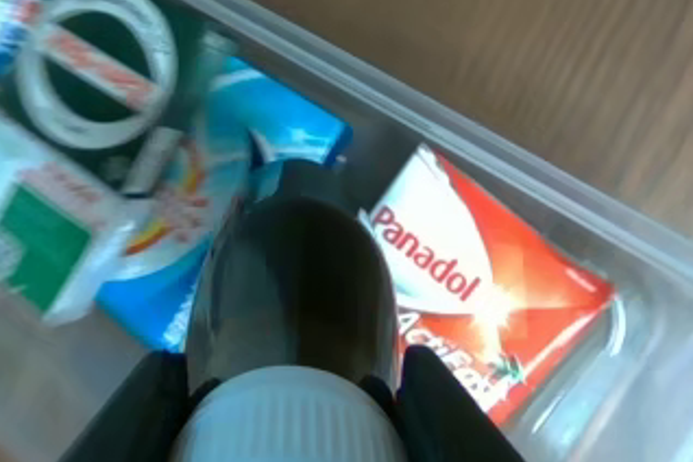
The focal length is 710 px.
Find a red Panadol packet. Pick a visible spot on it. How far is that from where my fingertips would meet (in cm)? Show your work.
Where the fingertips would meet: at (265, 386), depth ≈ 9.5 cm
Red Panadol packet: at (500, 301), depth ≈ 21.1 cm
Ahead = object depth - fingertip depth = 21.1 - 9.5 = 11.6 cm
Right of the fingertips ≈ 6.9 cm
Down from the fingertips ≈ 1.6 cm
Straight-line distance = √(ahead² + right² + down²) = √(11.6² + 6.9² + 1.6²) = 13.6 cm
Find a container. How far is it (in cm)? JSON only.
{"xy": [681, 430], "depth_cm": 22.3}
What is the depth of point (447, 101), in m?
0.255
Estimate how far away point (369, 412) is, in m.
0.075
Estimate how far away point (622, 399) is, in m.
0.229
